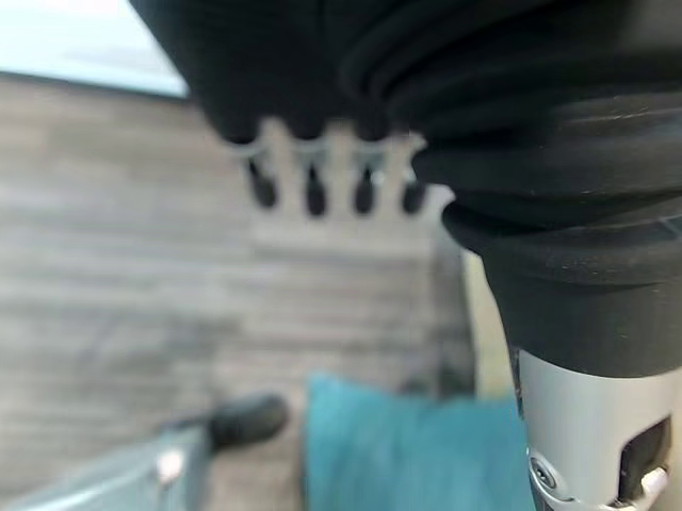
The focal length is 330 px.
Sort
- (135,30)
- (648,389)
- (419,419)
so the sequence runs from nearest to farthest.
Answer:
(648,389)
(419,419)
(135,30)

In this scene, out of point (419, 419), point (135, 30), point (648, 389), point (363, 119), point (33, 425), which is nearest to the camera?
point (648, 389)

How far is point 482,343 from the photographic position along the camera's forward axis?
22.77 inches

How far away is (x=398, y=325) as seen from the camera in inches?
22.94

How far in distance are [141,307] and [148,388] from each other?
0.417ft

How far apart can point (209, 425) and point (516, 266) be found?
53.9cm

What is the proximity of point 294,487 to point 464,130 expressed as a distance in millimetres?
573

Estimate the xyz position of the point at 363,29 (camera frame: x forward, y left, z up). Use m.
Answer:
(0.065, -0.003, 0.048)

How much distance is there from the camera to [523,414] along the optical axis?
0.12 meters

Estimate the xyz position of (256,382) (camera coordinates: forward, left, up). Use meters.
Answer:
(0.524, 0.145, -0.170)

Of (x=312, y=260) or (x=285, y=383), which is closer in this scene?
(x=285, y=383)

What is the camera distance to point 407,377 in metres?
0.56

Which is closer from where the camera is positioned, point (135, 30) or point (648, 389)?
point (648, 389)

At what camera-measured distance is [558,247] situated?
0.07 m

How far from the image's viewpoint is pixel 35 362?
1.608ft

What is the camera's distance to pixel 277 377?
0.53 metres

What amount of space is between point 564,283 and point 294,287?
526 millimetres

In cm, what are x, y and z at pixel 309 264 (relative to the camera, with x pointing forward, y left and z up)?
(59.4, 7.0, 1.8)

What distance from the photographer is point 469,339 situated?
59.0 cm

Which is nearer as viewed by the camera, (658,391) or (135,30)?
(658,391)

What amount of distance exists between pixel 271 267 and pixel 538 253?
1.786 feet

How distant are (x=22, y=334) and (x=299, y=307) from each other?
16.25 inches

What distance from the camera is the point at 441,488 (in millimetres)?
309
